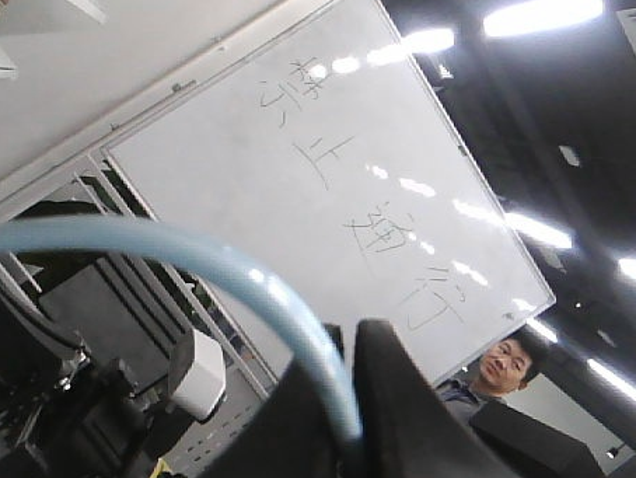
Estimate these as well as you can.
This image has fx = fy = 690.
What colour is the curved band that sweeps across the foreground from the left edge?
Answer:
The curved band is light blue.
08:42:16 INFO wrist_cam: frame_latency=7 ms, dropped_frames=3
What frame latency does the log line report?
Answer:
7 ms
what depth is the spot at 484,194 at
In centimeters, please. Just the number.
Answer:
207
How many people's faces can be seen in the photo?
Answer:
Just one.
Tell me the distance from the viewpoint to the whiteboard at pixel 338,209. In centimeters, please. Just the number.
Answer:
203
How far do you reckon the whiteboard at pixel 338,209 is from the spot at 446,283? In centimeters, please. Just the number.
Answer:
41
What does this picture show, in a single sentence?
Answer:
It is a tilted view of an indoor workspace with a large board bearing handwritten Chinese characters, a person at the lower right, strip lights overhead, and a blurry curved band and dark object close to the camera.
